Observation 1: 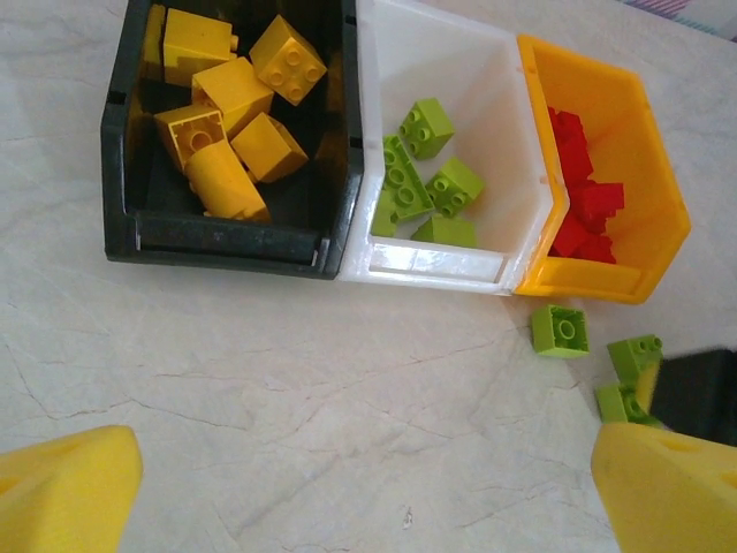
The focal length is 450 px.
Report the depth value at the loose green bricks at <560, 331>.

~31.2 cm

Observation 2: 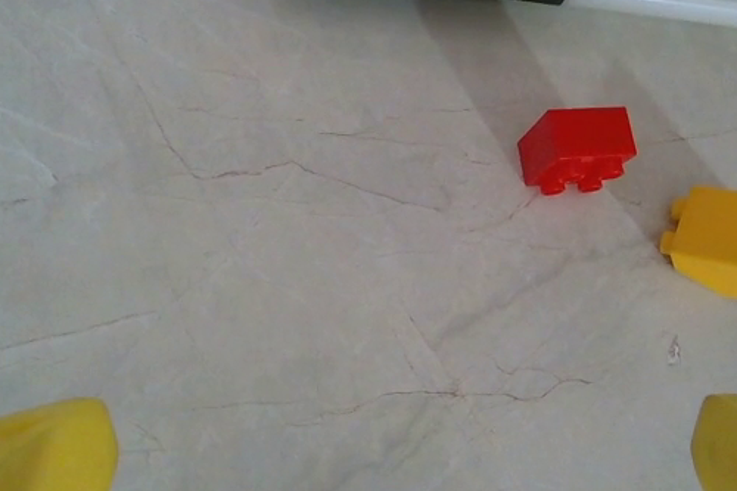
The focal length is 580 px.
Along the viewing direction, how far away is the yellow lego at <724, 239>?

~21.2 cm

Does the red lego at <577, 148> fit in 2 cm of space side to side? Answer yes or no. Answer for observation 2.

no

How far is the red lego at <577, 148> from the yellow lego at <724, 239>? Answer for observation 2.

~6.7 cm

